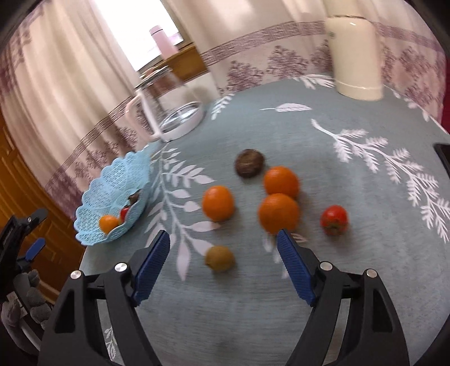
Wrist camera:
The distance between the lens and the kiwi is 0.150 m.
The real-world width of the passion fruit is close to 0.041 m.
When the pink handle and the passion fruit are compared by camera distance, the farther is the pink handle.
Between the tomato and the pale blue lattice basket, the one more in the foreground is the tomato.
